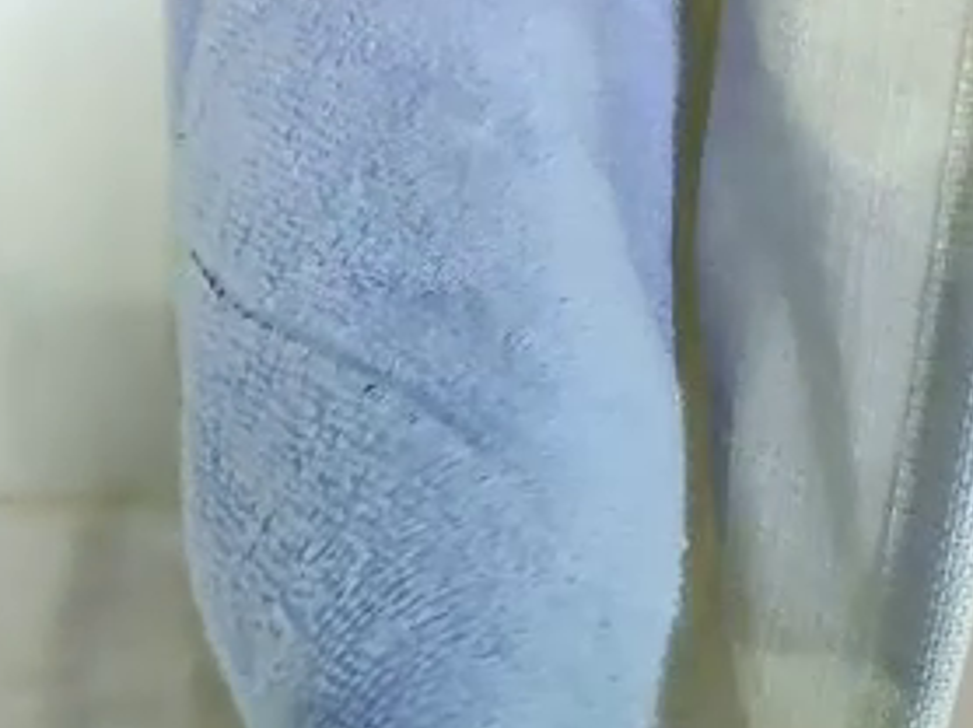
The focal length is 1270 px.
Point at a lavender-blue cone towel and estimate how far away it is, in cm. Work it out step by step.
Location: (421, 383)
Edge pixels: (187, 490), (681, 483)
Apparent size = √((681 - 187)² + (490 - 483)²) = 494 px
Actual size ≈ 5.6 cm
Depth = focal length × actual size / apparent size = 1270 × 5.6 / 494 = 14.4 cm
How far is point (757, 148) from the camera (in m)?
0.189
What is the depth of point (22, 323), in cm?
25.0
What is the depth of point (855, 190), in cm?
17.0
